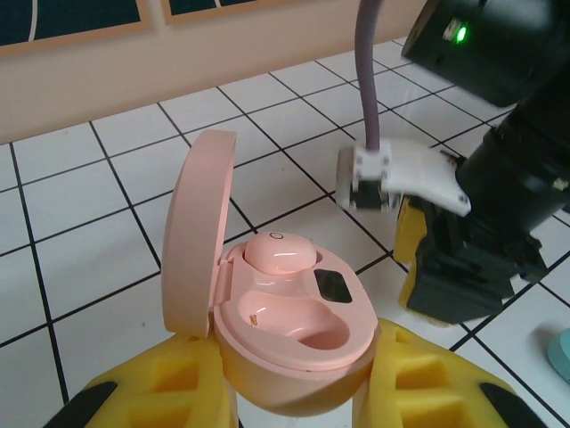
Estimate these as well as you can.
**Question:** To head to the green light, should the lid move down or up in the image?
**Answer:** up

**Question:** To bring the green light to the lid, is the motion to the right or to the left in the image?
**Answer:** left

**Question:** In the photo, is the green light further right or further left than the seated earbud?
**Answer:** right

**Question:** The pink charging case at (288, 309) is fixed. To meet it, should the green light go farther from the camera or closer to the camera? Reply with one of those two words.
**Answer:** closer

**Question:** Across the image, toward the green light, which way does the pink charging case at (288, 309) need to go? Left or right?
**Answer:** right

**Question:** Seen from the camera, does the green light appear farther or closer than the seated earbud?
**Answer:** farther

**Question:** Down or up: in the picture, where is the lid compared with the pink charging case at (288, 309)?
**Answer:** up

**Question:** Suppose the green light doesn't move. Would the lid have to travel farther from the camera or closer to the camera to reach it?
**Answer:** farther

